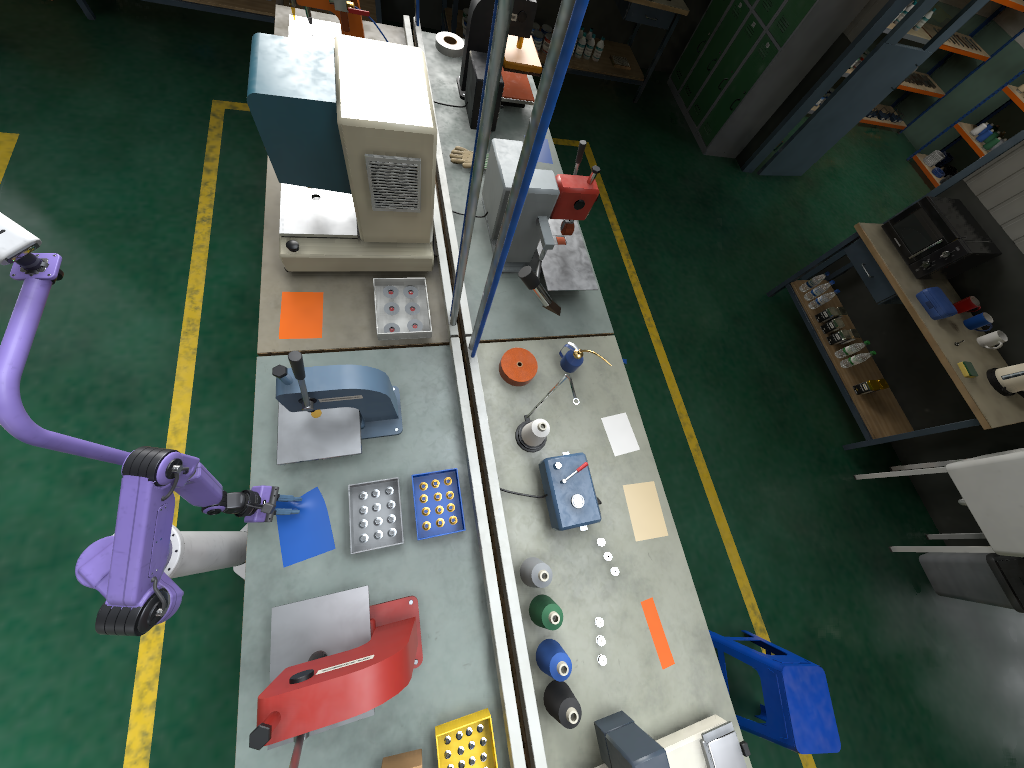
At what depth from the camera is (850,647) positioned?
2198 millimetres

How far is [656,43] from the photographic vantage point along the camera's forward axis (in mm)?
4034

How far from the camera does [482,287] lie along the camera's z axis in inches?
61.86

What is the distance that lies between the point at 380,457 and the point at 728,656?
223.5 centimetres

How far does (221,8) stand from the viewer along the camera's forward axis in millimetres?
2683

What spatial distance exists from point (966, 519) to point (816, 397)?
119.7 centimetres

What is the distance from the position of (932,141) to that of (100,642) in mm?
9031

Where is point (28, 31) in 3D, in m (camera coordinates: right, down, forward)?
(-3.293, -2.401, 2.450)

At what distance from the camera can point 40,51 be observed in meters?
2.414

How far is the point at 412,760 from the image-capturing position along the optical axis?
3.016 ft

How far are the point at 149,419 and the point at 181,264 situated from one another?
3.094ft

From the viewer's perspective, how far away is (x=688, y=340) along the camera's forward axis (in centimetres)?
281.8

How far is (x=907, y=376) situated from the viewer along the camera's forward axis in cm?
278.5

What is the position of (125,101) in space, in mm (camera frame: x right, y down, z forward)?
(-2606, -1904, 2425)

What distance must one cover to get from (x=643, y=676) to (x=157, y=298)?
2.911 metres

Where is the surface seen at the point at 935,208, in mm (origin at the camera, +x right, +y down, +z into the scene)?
(2695, -1117, 2290)

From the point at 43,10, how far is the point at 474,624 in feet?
15.974

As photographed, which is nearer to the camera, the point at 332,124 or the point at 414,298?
the point at 332,124

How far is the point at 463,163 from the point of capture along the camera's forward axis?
179.3cm

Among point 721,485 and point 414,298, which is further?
point 721,485

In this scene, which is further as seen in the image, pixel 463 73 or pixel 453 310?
pixel 463 73

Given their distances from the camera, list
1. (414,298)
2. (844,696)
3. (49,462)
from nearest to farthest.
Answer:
(414,298), (49,462), (844,696)

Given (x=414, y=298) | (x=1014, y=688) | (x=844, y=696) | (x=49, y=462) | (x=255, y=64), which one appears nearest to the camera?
(x=255, y=64)
